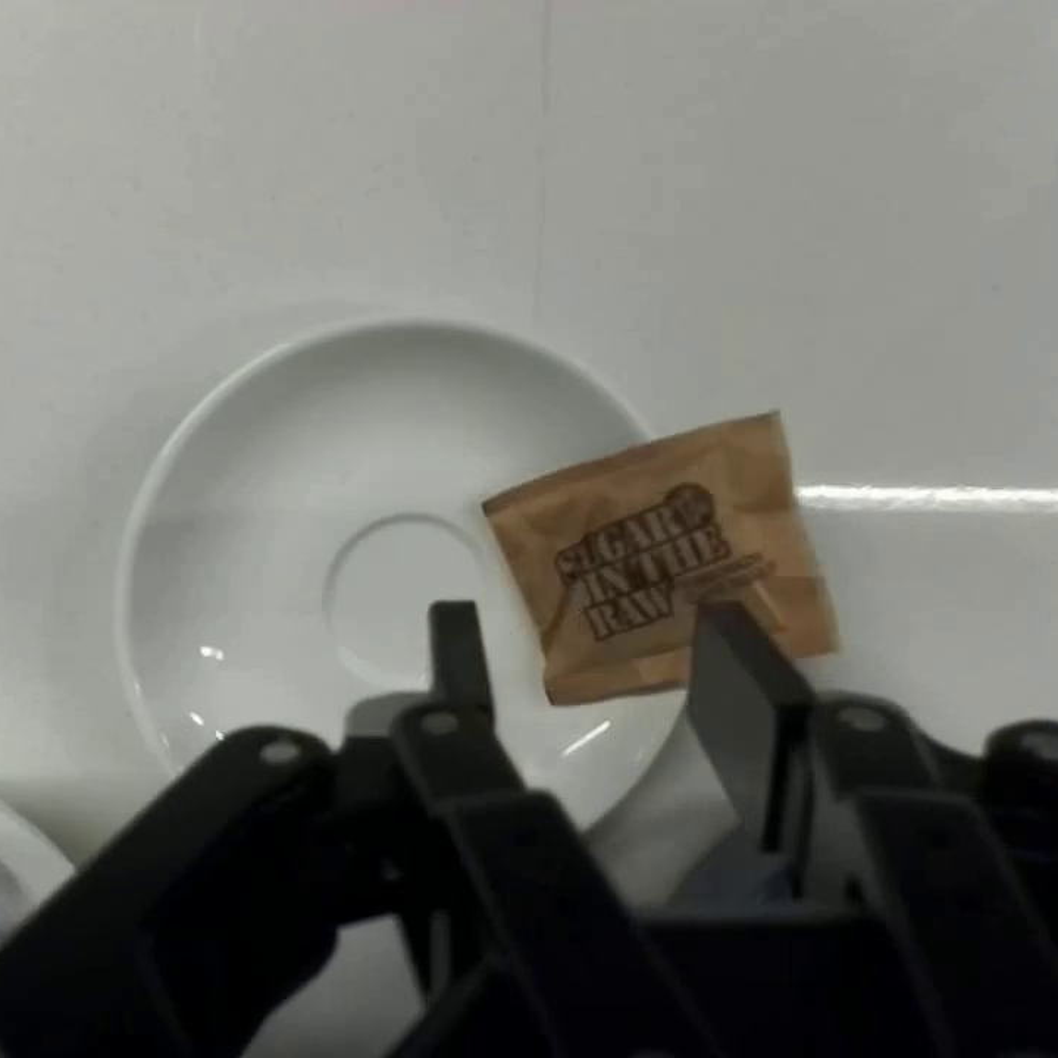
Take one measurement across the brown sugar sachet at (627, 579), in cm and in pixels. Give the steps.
Physical size ≈ 6.7 cm
Endpoints: (525, 609), (805, 529)
Size in the image = √((805 − 525)² + (609 − 529)²) = 291 px
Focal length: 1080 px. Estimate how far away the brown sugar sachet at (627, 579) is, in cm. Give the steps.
Distance from the camera = focal length × physical size / size in the image = 1080 × 6.7 / 291 = 24.9 cm
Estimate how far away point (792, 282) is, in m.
0.245
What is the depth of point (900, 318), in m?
0.249
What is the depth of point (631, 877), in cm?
25.3
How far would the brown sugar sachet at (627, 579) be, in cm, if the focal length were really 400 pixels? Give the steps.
Distance from the camera = focal length × physical size / size in the image = 400 × 6.7 / 291 = 9.2 cm
